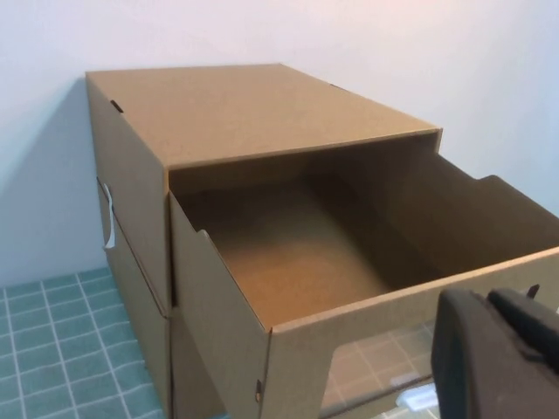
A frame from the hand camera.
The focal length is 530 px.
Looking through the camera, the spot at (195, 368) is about 50.0 cm away.
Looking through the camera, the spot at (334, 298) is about 49.4 cm away.
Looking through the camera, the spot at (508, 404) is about 7.4 cm away.
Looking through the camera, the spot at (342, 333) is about 31.3 cm away.
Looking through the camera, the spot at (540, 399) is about 7.5 cm away.
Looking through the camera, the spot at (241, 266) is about 53.3 cm away.
